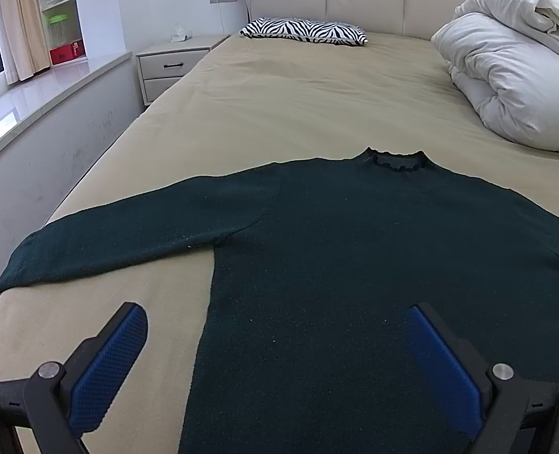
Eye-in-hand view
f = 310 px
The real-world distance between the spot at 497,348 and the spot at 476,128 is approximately 23.2 inches.
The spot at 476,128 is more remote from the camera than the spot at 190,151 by 4.5 inches.
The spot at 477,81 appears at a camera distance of 27.4 inches.
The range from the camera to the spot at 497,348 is 9.1 inches.
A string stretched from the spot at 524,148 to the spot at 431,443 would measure 26.5 inches.
